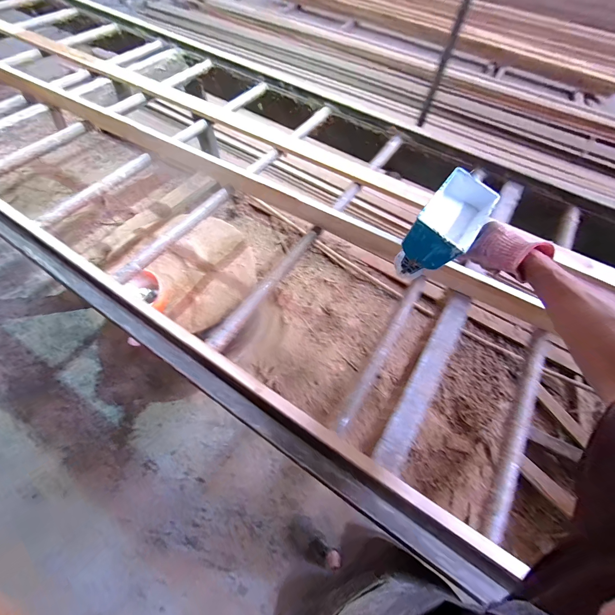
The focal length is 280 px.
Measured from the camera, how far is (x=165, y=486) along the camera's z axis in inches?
46.91

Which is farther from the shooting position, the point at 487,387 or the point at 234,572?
the point at 487,387

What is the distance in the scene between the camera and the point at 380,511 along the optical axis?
0.454 meters

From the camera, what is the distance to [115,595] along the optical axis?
39.78 inches

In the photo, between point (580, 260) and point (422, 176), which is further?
point (422, 176)

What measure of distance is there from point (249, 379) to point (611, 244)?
118.5 cm

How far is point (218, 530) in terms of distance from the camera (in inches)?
44.78

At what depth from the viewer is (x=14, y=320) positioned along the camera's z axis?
1.551 meters

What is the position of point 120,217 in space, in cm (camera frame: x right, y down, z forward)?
(-129.9, -62.8, 197.5)

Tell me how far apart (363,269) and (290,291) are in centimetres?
48.8

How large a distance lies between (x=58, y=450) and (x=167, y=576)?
70.3 cm

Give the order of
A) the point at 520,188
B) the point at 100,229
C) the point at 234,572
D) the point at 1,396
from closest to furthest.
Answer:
1. the point at 520,188
2. the point at 234,572
3. the point at 1,396
4. the point at 100,229

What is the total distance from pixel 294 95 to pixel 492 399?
1743 millimetres

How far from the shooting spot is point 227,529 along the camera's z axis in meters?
1.139

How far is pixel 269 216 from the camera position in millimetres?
1990

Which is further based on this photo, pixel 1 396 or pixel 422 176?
pixel 1 396

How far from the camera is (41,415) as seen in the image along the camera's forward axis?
1.287 m

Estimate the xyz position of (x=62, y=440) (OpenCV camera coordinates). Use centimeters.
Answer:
(-108.6, 59.1, 126.1)

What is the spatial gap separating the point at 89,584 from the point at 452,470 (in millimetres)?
1466

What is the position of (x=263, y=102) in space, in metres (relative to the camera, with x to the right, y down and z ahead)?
(-0.196, -0.918, 1.269)

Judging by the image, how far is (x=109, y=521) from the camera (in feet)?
3.677

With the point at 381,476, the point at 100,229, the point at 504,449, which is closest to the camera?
the point at 381,476

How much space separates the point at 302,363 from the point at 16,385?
137.1cm
